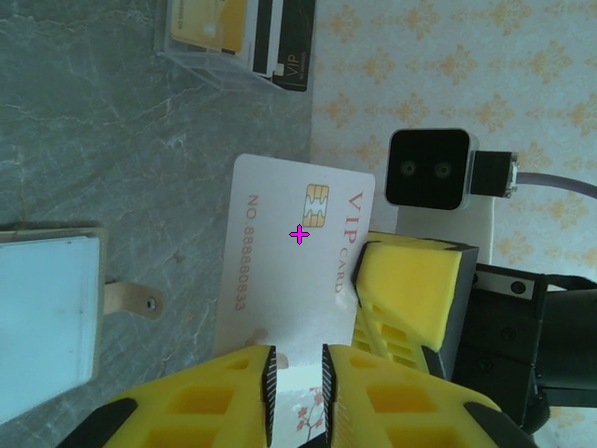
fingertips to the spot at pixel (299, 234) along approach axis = 1.6 cm
